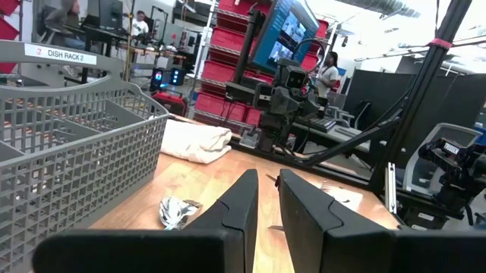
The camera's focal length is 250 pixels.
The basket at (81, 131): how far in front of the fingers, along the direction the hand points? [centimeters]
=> 19.7 cm.
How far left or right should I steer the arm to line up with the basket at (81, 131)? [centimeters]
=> Best guess: 21.8 cm to the left.
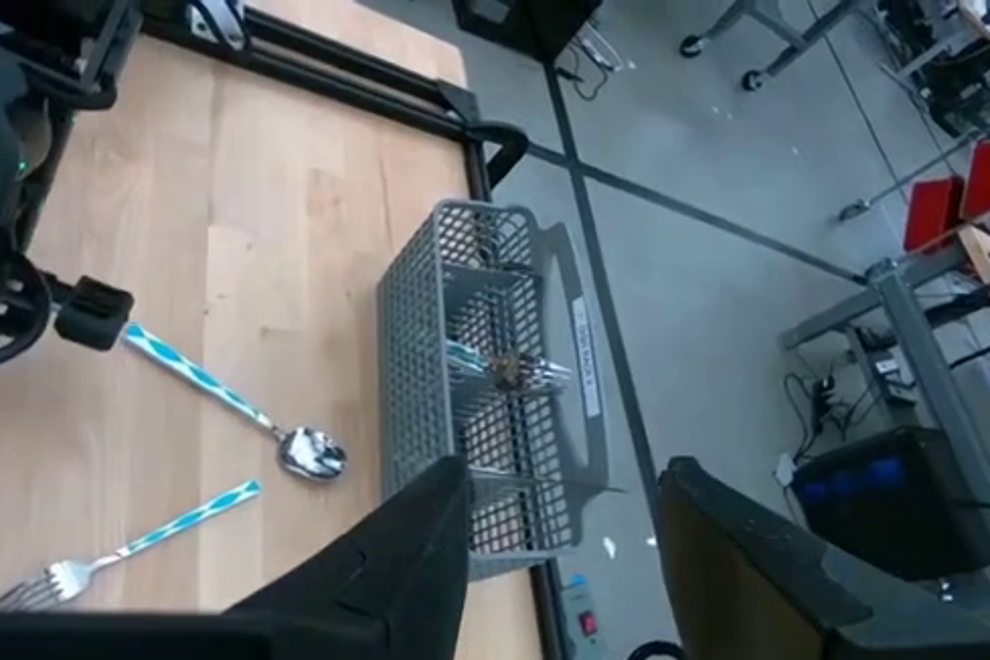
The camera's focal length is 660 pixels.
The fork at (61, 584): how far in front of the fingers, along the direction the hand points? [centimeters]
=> 24.5 cm.
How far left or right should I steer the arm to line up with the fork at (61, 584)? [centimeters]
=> Best guess: 29.6 cm to the left.
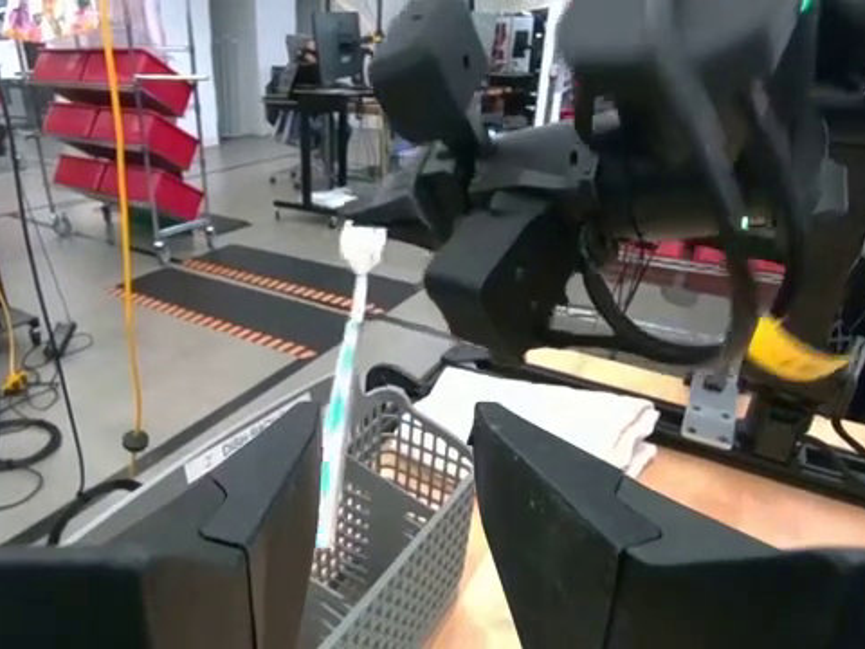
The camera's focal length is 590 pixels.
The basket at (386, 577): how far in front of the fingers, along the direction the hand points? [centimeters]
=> 17.4 cm.
